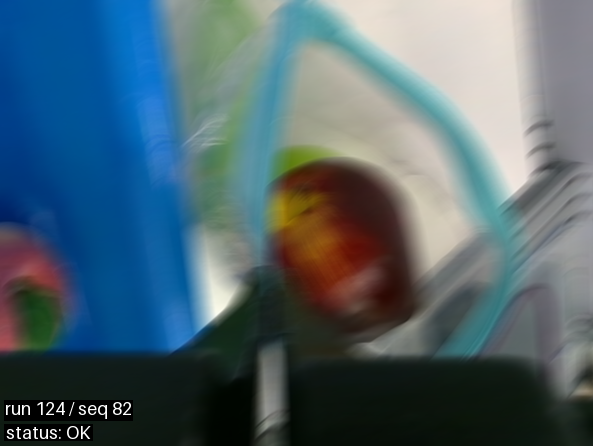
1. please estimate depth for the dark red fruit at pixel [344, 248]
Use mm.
168 mm
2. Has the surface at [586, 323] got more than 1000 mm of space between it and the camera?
No
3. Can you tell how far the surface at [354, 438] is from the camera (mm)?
30 mm
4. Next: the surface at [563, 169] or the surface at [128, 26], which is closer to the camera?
The surface at [128, 26]
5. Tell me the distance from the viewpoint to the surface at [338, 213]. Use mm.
172 mm
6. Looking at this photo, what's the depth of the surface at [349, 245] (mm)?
168 mm
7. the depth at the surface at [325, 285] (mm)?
168 mm
